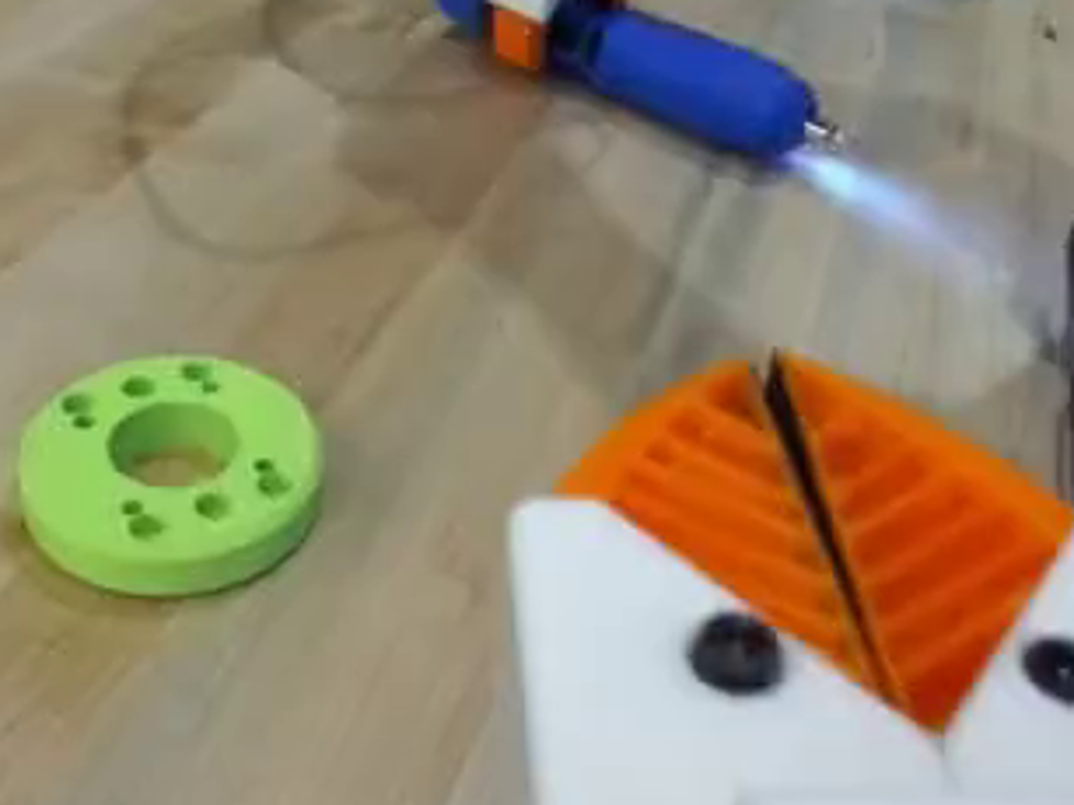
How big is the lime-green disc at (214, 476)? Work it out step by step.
Actual span ≈ 8.4 cm
Edge pixels: (19, 476), (320, 476)
Span in the image = 320 − 19 = 301 px
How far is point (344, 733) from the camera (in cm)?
32.5
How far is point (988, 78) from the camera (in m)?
0.693
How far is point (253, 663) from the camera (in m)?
0.339
